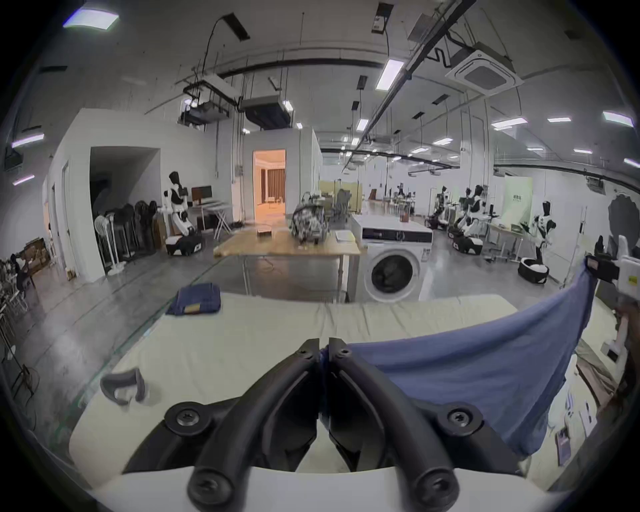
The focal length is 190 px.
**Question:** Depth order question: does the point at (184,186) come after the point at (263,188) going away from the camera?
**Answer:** no

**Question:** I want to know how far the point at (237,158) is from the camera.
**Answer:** 17.2ft

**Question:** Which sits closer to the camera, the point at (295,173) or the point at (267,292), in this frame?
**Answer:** the point at (267,292)

